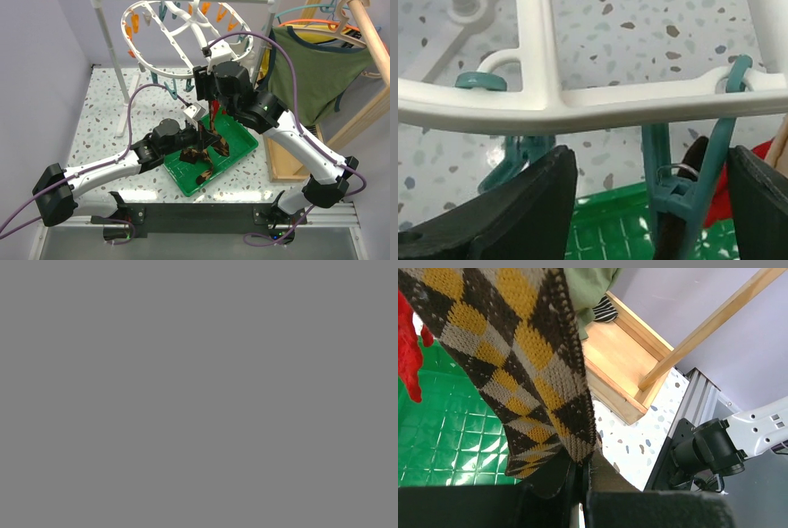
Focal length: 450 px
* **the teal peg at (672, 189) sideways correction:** right 0.8 cm
